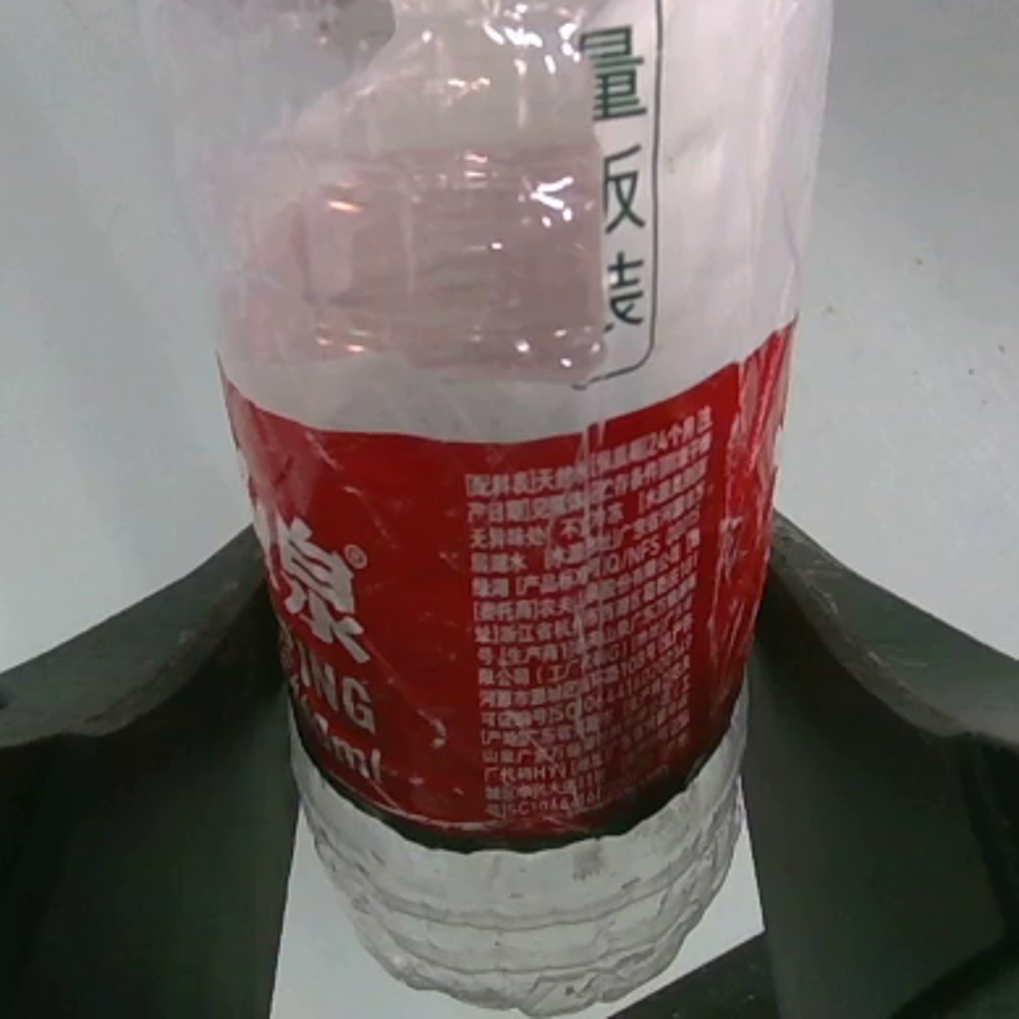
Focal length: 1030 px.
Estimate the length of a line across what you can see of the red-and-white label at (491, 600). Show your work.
Actual size ≈ 4.7 cm
Opposite edges: (280, 622), (762, 572)
Size in the image = √((762 − 280)² + (622 − 572)²) = 485 px
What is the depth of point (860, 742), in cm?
8.0
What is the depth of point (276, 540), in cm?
9.2
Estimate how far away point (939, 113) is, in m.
0.29
